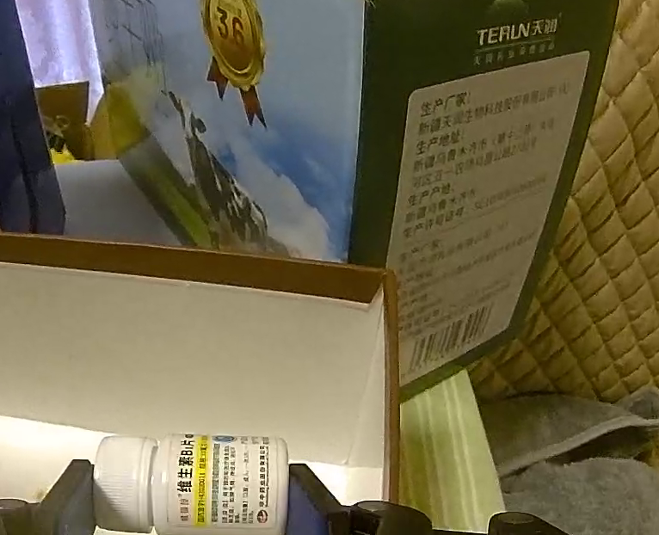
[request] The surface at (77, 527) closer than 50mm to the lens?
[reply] No.
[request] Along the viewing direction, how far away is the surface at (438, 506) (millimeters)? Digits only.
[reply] 269
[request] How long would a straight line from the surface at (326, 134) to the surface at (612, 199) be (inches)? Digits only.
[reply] 12.6
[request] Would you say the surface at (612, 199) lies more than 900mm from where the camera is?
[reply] No.
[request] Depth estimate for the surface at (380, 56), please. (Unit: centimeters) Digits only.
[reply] 16.6
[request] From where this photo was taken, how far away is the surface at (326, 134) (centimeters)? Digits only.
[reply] 19.3
